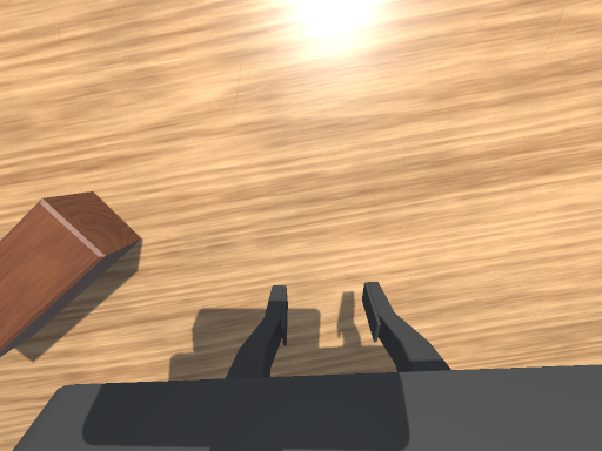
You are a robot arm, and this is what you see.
Operator: Does point (213,295) lie beyond 30 cm of the camera? Write 1 for yes and 0 for no.
Robot: 0
Operator: Estimate the real-world distance between point (213,295) and the block seen at (55,260). Give it in cm. No need to be exact.
Robot: about 7 cm
Operator: What distance is the block seen at (55,260) from the camera at, in cm? No need to be exact.
Robot: about 11 cm
